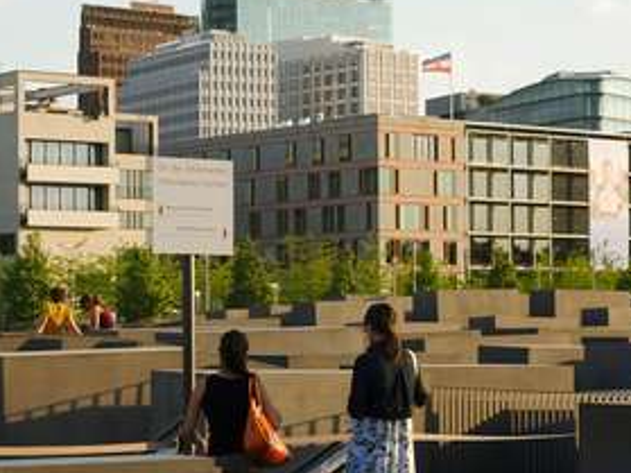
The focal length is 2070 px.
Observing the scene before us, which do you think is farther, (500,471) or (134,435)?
(134,435)

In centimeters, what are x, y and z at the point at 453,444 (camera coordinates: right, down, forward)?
(131, 198, 1974)

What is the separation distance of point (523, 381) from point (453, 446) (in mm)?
5410

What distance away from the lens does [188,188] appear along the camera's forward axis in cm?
1367

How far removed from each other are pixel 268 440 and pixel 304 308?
3103 cm

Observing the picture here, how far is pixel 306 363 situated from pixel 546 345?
6172 mm

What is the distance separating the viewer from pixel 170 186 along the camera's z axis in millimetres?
13567

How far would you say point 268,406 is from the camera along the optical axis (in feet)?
42.4

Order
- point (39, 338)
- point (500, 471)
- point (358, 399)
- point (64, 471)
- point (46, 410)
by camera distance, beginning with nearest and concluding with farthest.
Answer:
point (64, 471) → point (358, 399) → point (500, 471) → point (46, 410) → point (39, 338)

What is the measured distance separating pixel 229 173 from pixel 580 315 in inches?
1313

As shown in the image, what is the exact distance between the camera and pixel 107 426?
1039 inches

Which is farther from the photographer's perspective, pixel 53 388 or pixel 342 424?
pixel 53 388

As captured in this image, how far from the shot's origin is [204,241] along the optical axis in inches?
540

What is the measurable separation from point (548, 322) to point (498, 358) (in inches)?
595

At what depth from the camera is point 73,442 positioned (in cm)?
2563

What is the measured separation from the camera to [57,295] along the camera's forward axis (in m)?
31.0

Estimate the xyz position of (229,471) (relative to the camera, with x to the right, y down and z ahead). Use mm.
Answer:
(-535, 1469, 12899)

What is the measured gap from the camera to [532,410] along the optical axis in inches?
843

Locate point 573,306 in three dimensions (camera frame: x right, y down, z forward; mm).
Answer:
(6313, 1728, 51327)

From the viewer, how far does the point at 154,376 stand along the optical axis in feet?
70.6

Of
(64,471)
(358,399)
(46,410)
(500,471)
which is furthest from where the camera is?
(46,410)

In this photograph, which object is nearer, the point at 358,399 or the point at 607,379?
the point at 358,399

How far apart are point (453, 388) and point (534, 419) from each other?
2.94 feet
